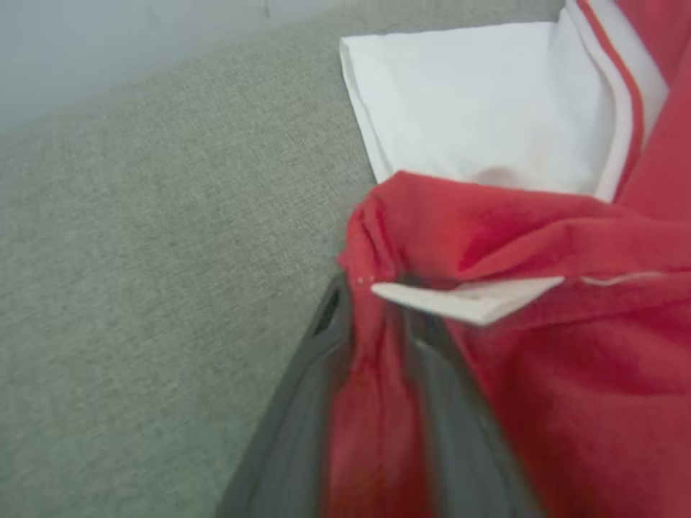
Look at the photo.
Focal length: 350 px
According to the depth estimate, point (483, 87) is 13.8 centimeters from the camera.
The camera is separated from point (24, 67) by 25.1 centimeters.
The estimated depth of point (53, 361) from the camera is 9.4 centimeters.
